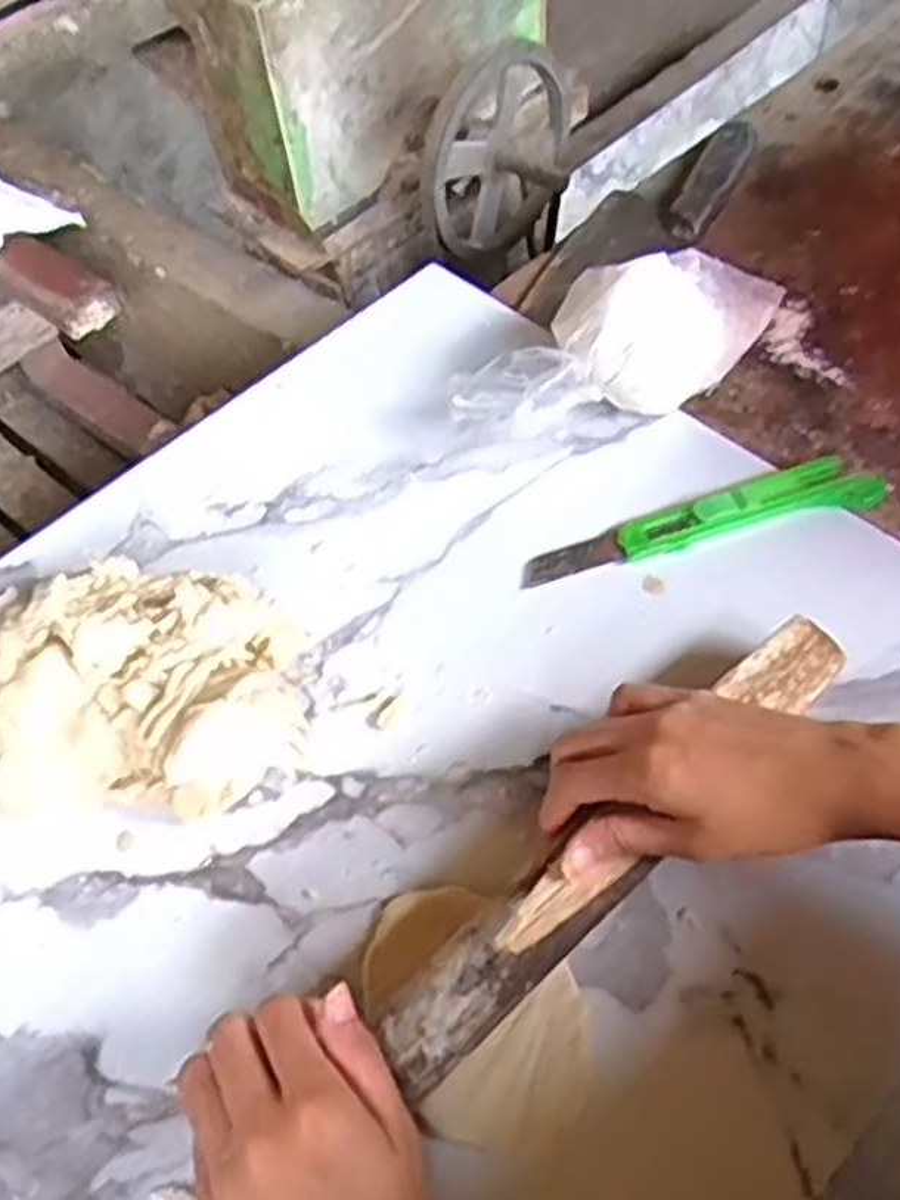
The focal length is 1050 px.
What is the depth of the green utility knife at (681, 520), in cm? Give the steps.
Edges: (524, 564), (886, 481)
True span across the view ≈ 19.6 cm
Span in the image = √((886 - 524)² + (564 - 481)²) = 371 px
Depth = focal length × true span / span in the image = 1050 × 19.6 / 371 = 55.5 cm
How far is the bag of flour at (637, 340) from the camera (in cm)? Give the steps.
Edges: (452, 377), (762, 333)
True span across the view ≈ 17.6 cm
Span in the image = √((762 - 452)² + (377 - 333)²) = 313 px
Depth = focal length × true span / span in the image = 1050 × 17.6 / 313 = 59.0 cm
